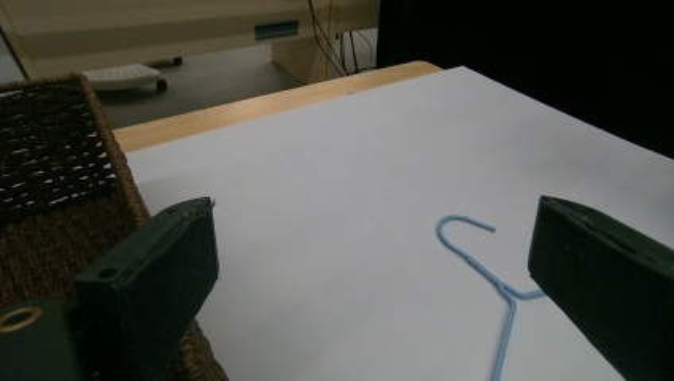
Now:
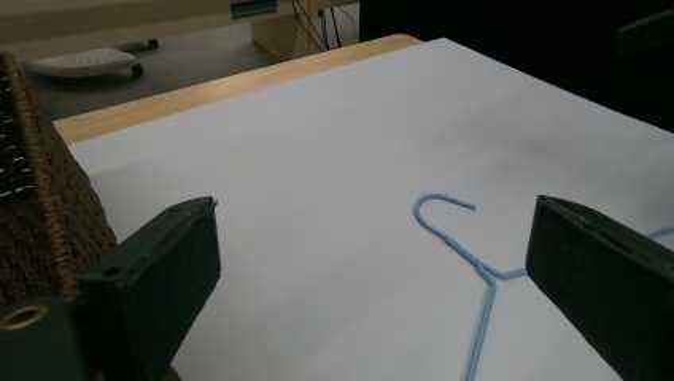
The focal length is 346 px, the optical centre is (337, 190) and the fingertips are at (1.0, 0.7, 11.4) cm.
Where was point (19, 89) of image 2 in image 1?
[98, 108]
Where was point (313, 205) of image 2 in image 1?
[340, 221]
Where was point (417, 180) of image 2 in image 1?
[437, 201]
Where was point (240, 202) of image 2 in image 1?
[271, 214]
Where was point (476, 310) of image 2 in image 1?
[497, 327]
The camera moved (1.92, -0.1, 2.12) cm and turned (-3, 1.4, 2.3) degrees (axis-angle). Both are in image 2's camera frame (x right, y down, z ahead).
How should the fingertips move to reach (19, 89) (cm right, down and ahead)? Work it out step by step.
Same point in image 1: (98, 108)
Lens distortion: small
With the camera's turn undone = (98, 108) rotated by (3, -1.4, -2.3) degrees = (78, 97)
Disparity in x = 78 - 19 = 59 px
Pixels from centre = 78 - 337 = -259 px
Depth = (focal length * move right - pixels from centre * move ahead) / disparity = (346 * 1.92 - (-259) * 2.12) / 59 = (664.32 - (-549.08)) / 59 = 1213.4 / 59 = 20.6 cm
Right of the camera ≈ -19.1 cm
Down from the camera ≈ -6.1 cm
From the fingertips = (right, down, depth) - fingertips = (-19.1, -6.1, 20.6) - (1.0, 0.7, 11.4) = (-20.1, -6.8, 9.2) cm
Is that point where the fingertips would close? no
